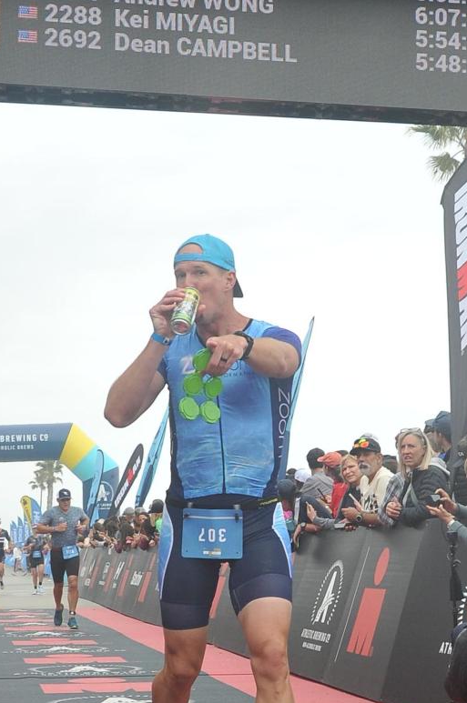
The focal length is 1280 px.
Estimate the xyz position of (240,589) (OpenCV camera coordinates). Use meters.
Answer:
(0.03, 0.84, 4.46)

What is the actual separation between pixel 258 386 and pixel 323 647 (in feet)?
20.9

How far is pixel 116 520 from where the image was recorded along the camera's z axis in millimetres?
30179

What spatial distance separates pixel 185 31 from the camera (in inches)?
362

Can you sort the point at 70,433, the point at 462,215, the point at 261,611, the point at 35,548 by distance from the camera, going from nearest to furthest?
the point at 261,611, the point at 462,215, the point at 35,548, the point at 70,433

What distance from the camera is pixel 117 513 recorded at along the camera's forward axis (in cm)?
3356

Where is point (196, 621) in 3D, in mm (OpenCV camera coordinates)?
(-134, 967, 4536)

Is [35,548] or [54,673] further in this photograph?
[35,548]

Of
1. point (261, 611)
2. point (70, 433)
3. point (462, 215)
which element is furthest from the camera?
point (70, 433)

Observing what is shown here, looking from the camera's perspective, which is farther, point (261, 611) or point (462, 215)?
point (462, 215)

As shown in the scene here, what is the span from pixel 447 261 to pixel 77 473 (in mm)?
37854

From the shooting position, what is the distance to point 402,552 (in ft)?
30.1

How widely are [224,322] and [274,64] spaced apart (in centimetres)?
507

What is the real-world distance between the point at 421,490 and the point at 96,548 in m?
24.3

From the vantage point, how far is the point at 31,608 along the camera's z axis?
24.3 metres

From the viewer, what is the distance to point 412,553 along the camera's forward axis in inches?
352

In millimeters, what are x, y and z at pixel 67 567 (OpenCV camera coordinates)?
(-2253, 2936, 17359)

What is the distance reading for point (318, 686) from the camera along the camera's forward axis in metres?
10.1

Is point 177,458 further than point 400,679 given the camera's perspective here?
No

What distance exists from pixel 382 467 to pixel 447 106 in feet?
10.9

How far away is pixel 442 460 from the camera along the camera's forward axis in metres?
10.8

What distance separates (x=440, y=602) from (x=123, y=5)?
4.68 meters

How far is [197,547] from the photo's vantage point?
4.46m
